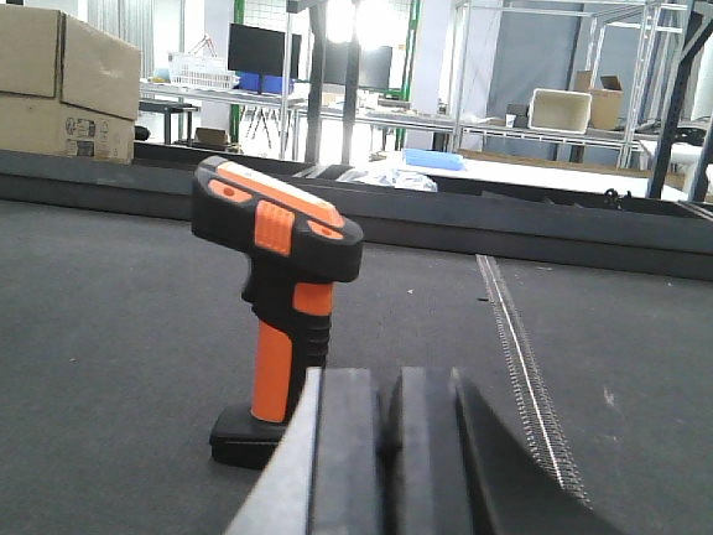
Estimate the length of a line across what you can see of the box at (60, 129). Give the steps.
True size ≈ 7.8 cm
Endpoints: (58, 154), (64, 103)
Apparent size = sqrt((64 - 58)^2 + (154 - 103)^2) = 51 px
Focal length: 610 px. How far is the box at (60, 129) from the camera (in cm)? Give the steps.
Depth = focal length * true size / apparent size = 610 * 7.8 / 51 = 93.3 cm
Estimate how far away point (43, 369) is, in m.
0.468
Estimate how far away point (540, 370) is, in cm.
55.5
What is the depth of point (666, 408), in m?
0.509
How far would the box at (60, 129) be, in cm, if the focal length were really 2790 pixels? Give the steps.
Depth = focal length * true size / apparent size = 2790 * 7.8 / 51 = 426.7 cm
